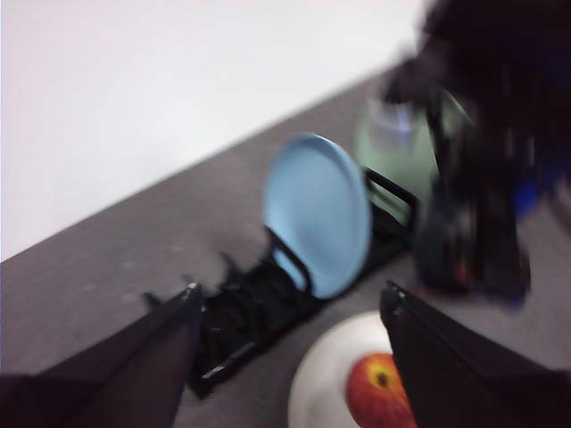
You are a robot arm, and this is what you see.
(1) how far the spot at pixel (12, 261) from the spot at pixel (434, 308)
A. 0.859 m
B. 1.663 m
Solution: A
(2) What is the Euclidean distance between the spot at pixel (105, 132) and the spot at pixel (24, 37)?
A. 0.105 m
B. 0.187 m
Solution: B
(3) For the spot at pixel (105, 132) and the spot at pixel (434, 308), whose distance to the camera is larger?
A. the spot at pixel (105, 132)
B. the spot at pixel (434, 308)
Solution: A
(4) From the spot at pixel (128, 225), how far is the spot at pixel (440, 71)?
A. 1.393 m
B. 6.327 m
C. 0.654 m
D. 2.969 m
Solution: C
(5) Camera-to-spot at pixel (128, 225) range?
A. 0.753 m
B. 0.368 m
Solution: A
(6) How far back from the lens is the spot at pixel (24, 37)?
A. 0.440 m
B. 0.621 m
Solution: B
